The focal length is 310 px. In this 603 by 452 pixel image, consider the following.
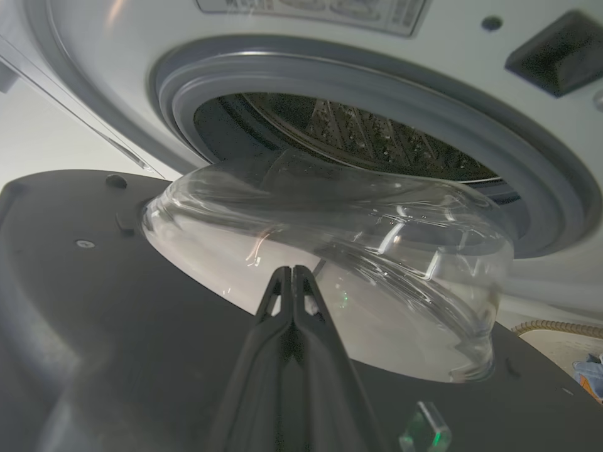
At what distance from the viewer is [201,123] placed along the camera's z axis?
26.1cm

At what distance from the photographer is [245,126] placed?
31.1cm

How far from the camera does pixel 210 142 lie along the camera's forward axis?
0.915 ft

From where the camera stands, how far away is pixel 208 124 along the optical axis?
0.27 meters

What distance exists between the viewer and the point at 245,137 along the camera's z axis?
316 millimetres

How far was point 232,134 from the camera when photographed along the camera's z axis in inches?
11.84

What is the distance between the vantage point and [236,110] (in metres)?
0.30
